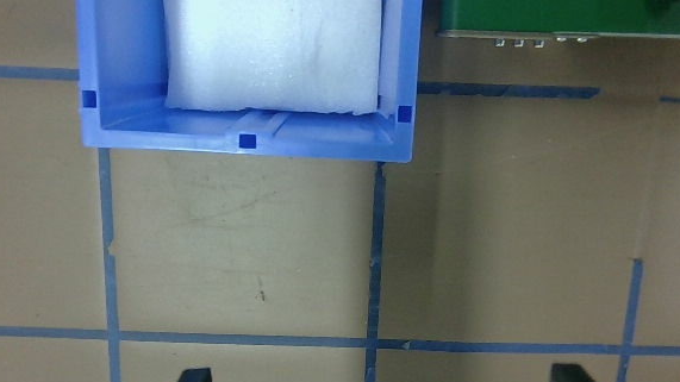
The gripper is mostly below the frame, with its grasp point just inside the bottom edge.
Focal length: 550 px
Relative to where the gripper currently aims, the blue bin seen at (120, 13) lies 15.1 cm left and 14.3 cm up.
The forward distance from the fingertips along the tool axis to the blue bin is 20.9 cm.
